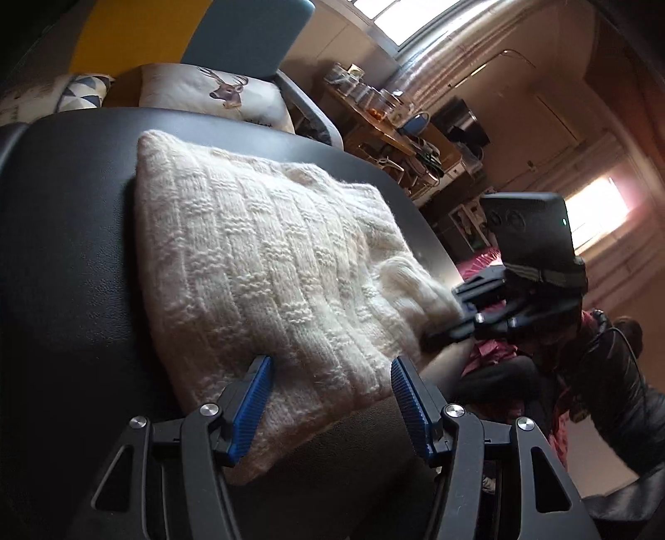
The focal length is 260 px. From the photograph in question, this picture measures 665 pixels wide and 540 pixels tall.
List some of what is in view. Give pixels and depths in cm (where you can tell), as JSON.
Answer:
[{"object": "cluttered wooden shelf", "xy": [374, 125], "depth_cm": 97.5}, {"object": "bright window", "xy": [599, 208]}, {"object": "white knit sweater", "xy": [266, 266]}, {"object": "black table", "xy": [62, 249]}, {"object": "deer-print cushion", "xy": [216, 94], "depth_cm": 49.7}]

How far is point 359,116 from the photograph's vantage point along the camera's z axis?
3.137 feet

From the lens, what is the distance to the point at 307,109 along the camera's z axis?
66.8 cm

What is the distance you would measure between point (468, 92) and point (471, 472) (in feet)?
8.361

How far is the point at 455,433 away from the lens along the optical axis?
0.211 feet

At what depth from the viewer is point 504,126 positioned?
1745 millimetres

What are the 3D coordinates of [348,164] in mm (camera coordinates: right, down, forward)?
(39, -280, 528)

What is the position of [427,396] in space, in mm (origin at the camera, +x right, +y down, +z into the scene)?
(36, 39, 85)

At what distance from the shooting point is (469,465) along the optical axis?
0.049 m

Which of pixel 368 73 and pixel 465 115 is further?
pixel 465 115

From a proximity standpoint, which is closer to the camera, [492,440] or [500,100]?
[492,440]

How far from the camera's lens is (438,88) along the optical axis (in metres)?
1.167

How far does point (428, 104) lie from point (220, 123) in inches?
64.24

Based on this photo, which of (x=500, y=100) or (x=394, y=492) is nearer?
(x=394, y=492)

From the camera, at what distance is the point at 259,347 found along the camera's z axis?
13.4 centimetres

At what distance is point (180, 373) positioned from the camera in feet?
0.397

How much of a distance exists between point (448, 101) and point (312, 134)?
5.872 ft

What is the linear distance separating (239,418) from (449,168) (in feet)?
7.311
